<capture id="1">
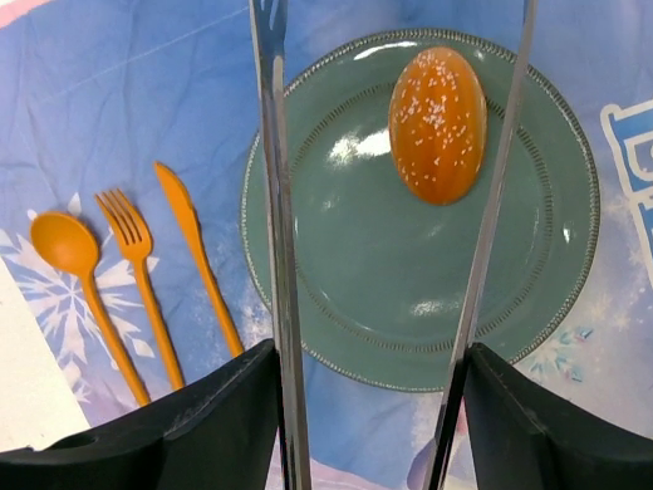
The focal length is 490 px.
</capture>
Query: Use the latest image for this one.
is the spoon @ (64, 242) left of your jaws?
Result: yes
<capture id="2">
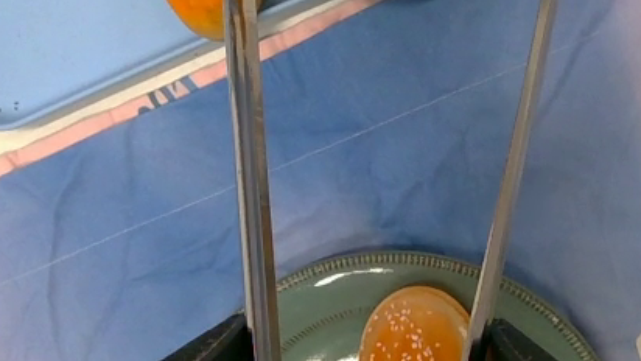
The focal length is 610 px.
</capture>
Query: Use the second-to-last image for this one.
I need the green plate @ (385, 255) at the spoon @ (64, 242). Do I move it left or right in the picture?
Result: left
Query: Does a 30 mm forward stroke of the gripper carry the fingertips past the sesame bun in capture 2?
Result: no
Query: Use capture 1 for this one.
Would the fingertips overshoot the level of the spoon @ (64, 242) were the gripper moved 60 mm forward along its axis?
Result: no
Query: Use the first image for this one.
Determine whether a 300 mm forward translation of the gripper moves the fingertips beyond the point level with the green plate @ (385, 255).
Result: yes
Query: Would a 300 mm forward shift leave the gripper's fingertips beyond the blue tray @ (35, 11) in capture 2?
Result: yes
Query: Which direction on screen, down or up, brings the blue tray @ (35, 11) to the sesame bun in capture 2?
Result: down
